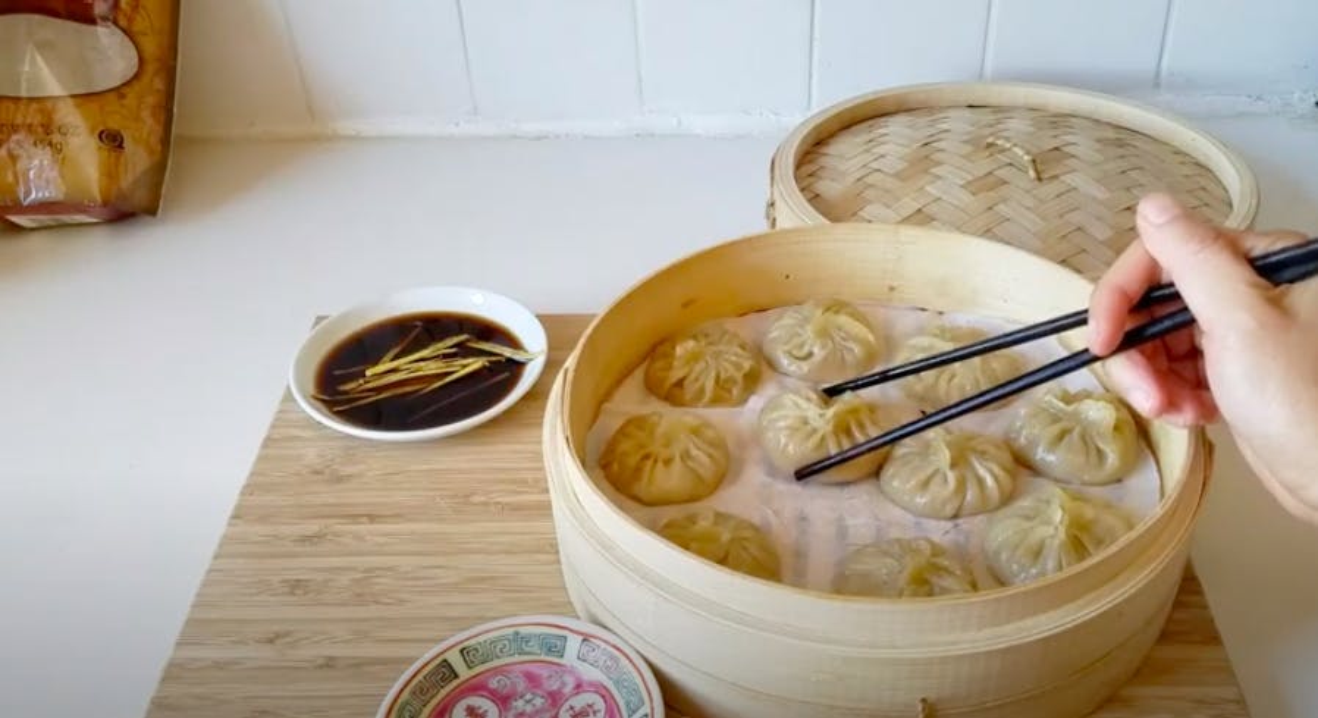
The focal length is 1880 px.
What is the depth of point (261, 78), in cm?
108.6
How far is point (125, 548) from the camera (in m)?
0.824
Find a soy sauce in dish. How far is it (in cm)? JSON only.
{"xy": [420, 372], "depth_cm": 85.2}
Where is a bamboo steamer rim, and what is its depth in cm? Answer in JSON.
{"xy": [774, 588], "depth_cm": 64.8}
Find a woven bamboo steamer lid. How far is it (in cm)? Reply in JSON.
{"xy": [1004, 166], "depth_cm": 86.5}
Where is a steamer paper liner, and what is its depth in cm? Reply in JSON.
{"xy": [850, 505], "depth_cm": 74.8}
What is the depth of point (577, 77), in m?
1.072
